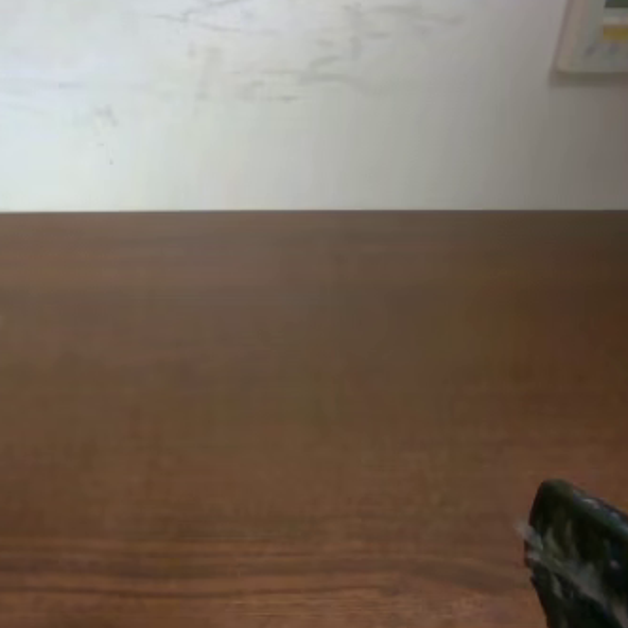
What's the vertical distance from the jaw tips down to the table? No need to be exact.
0.17 m.

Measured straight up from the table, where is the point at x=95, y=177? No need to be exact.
0.04 m.

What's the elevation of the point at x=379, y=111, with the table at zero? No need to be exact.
0.10 m.

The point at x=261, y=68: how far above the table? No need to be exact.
0.14 m.

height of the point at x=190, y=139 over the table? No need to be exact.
0.08 m.

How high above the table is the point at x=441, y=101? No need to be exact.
0.11 m.

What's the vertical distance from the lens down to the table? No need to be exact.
0.25 m.

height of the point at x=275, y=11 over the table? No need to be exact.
0.19 m.

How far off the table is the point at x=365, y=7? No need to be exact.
0.19 m.

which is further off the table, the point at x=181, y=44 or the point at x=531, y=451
The point at x=181, y=44.

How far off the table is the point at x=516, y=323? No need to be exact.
0.00 m.

